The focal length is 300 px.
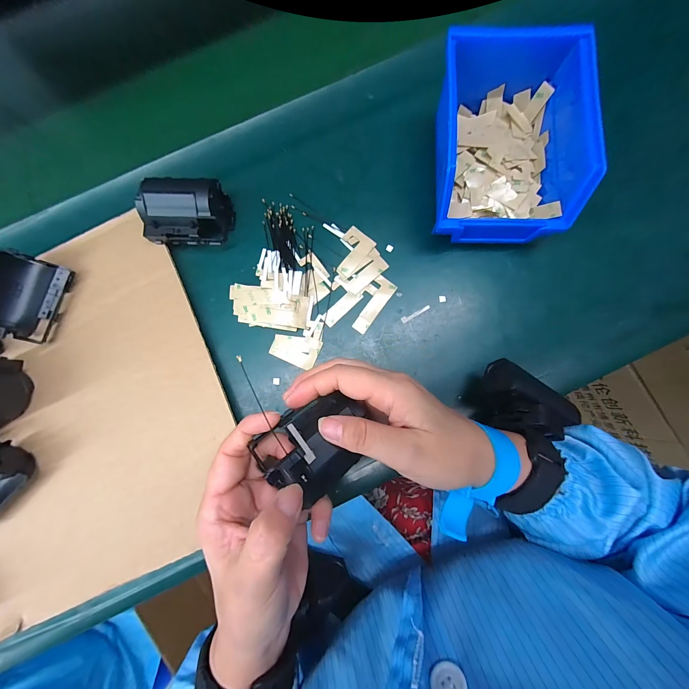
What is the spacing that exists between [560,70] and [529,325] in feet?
0.683

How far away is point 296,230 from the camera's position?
0.282 m

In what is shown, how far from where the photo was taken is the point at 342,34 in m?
0.325

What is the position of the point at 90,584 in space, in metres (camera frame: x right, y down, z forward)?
(-0.210, 0.199, 0.246)

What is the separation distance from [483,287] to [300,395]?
0.199 meters

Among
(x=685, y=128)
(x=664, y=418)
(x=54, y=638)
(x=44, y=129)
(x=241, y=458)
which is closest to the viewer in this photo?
(x=241, y=458)

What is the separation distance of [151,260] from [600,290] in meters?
0.412

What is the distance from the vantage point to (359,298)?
0.273 meters

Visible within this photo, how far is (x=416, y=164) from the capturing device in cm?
28.0

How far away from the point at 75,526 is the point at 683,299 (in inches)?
21.97

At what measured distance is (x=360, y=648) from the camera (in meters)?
0.194

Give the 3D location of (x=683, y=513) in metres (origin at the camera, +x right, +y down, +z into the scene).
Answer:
(0.221, 0.110, 0.194)

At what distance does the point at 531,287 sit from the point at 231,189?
298 millimetres

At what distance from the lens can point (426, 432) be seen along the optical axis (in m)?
0.164

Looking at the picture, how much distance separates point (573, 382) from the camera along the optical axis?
24.7cm

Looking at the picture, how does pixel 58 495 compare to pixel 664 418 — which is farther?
pixel 664 418

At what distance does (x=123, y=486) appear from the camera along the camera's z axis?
25.7 cm

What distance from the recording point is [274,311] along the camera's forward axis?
0.264 metres

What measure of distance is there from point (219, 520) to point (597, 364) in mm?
307

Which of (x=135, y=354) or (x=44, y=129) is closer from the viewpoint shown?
(x=135, y=354)

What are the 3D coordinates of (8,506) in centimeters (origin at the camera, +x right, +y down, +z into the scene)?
(-29.0, 14.0, 25.6)

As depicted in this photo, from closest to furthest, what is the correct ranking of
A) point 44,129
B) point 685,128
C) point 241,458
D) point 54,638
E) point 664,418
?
point 241,458
point 54,638
point 685,128
point 44,129
point 664,418

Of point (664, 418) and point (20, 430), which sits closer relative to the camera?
point (20, 430)
